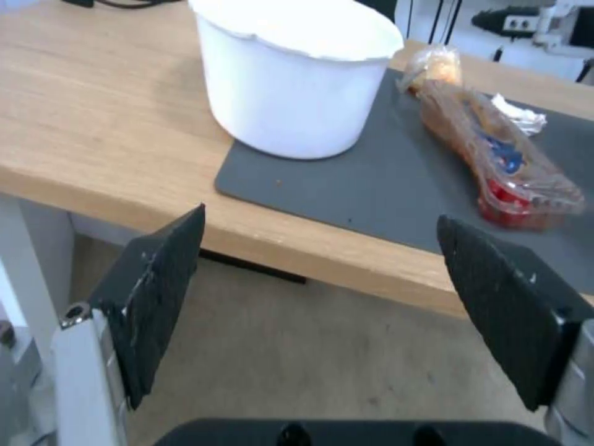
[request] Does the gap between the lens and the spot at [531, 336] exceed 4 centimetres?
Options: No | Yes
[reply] Yes
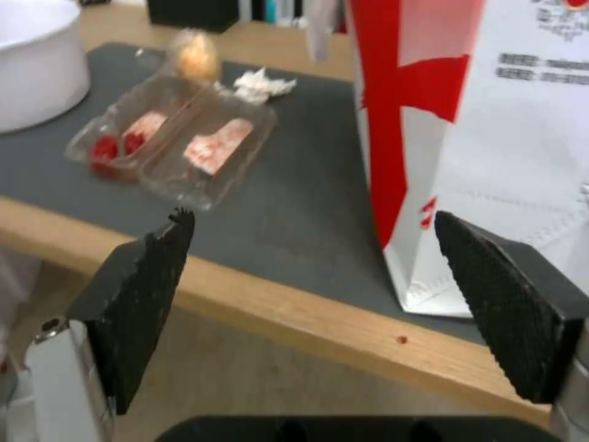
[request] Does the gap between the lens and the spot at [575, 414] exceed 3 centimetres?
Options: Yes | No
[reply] Yes
